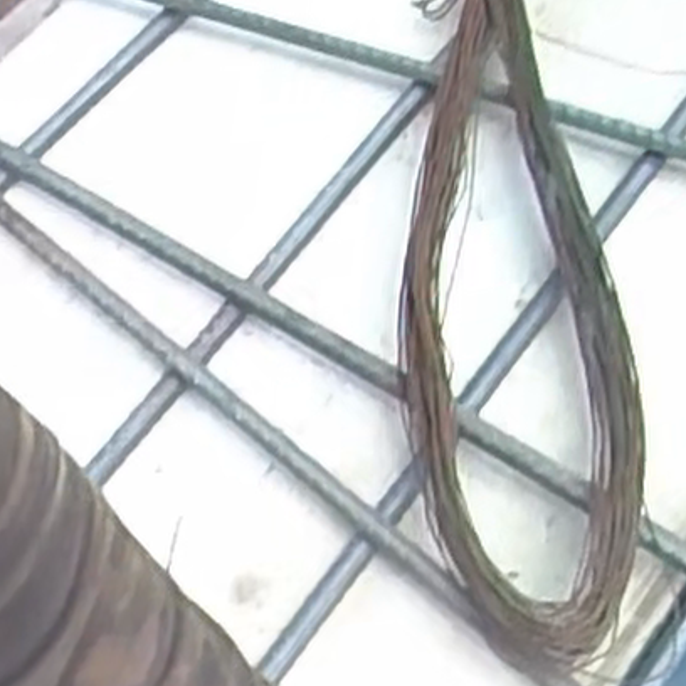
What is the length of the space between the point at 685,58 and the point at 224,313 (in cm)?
24.2

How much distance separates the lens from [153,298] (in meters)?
0.597

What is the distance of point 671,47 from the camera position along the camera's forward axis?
23.87 inches

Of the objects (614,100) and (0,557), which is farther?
(614,100)

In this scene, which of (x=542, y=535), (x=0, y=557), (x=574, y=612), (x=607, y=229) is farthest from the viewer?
(x=607, y=229)

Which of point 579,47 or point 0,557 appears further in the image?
point 579,47

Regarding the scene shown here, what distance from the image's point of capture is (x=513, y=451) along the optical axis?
0.520 m

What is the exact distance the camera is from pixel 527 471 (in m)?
0.521

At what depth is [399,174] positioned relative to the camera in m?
0.600

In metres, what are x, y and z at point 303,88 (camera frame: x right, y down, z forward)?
(-0.019, -0.120, 0.620)

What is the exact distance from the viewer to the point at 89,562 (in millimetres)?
333

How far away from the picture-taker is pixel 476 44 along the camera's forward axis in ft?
1.981

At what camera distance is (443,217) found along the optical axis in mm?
557

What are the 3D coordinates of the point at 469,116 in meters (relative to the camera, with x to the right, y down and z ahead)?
(0.056, -0.100, 0.585)

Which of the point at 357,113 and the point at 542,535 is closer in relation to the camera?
the point at 542,535

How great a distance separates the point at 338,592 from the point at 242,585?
38 millimetres

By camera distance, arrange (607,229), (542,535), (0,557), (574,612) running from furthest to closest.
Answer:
(607,229) → (542,535) → (574,612) → (0,557)

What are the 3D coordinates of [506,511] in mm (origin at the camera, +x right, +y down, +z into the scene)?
(64, 66, 531)

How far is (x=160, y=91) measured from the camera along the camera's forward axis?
650 mm

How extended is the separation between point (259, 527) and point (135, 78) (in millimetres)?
242

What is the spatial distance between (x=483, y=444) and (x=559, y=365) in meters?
0.049

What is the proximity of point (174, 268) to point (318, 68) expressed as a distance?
0.120 m

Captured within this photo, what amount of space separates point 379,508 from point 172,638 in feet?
0.600
